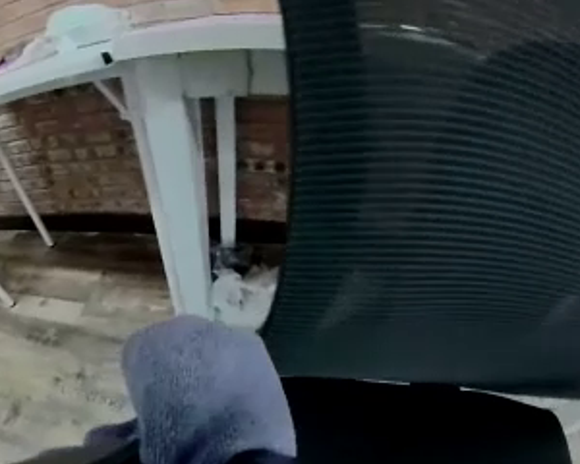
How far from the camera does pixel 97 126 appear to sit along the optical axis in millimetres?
837

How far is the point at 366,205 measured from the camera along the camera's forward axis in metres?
0.15

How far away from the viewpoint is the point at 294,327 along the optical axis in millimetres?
176

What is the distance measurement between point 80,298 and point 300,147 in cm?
102.6

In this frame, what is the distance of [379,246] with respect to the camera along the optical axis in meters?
0.16

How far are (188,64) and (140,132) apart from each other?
17.7 centimetres

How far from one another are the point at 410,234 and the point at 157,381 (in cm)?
13.8

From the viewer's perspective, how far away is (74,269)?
0.91 metres

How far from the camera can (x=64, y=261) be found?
3.072ft

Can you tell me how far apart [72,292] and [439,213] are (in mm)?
1098

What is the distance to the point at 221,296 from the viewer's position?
2.885 feet

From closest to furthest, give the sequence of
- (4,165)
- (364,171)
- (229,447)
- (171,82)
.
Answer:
1. (229,447)
2. (364,171)
3. (171,82)
4. (4,165)

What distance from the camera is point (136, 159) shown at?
0.93m

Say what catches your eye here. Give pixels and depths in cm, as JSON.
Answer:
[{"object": "blue-grey cloth", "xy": [207, 393], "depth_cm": 8.2}]

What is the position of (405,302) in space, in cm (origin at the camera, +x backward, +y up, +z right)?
(-17.5, -3.8, 6.9)

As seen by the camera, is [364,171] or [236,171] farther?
[236,171]

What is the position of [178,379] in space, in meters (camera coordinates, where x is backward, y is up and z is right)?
(-0.081, -0.047, -0.034)

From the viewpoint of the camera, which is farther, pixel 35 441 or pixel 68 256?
pixel 68 256
